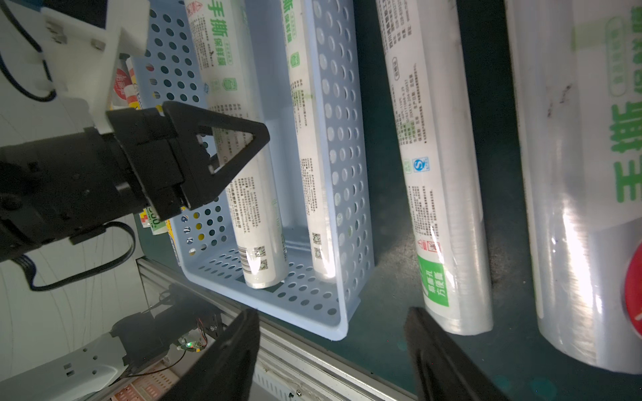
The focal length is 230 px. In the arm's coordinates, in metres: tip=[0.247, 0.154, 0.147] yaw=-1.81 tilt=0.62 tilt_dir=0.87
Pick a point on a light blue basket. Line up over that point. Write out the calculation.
Light blue basket: pixel (313, 304)
Spot straight below the gripper: (414, 227)
Offset right in the picture ≈ -0.068 m
Offset up in the picture ≈ -0.061 m
Picture right, in the arm's axes = (cos(yaw), sin(yaw)) = (cos(-1.81), sin(-1.81)) = (-0.237, -0.972)
Picture up, in the arm's axes = (-sin(yaw), cos(yaw)) = (0.972, -0.237)
Move = offset right × picture right + offset up × picture up = -0.068 × (-0.237, -0.972) + (-0.061) × (0.972, -0.237) = (-0.043, 0.081) m
Goal = tip + move = (0.247, 0.154) + (-0.043, 0.081) = (0.204, 0.235) m
Length of the move = √((-0.043)² + 0.081²) = 0.092 m
Lined up already (within 0.02 m)? 0.092 ≥ 0.02, so no
